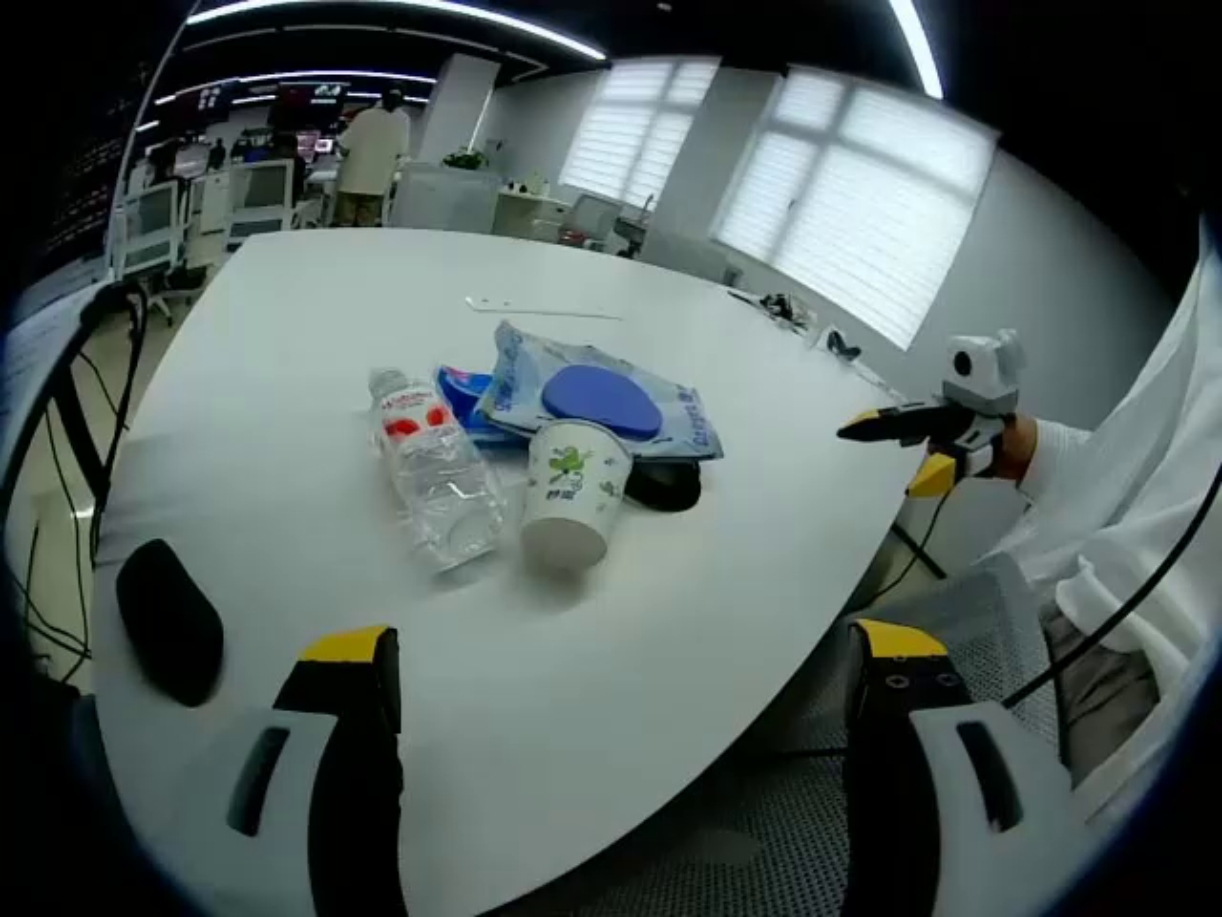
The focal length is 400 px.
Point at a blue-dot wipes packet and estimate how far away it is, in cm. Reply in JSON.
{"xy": [527, 358], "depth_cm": 34.2}
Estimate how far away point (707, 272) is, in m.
1.903
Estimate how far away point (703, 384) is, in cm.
59.5
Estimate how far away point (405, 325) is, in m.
0.427
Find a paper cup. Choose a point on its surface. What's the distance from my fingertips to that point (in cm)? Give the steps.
Where the fingertips would meet: at (614, 610), depth ≈ 12.4 cm
Paper cup: at (579, 467), depth ≈ 24.6 cm
Ahead = object depth − fingertip depth = 24.6 − 12.4 = 12.2 cm
Right of the fingertips ≈ -2.4 cm
Down from the fingertips ≈ -4.3 cm
Distance = √(ahead² + right² + down²) = √(12.2² + (-2.4)² + (-4.3)²) = 13.2 cm
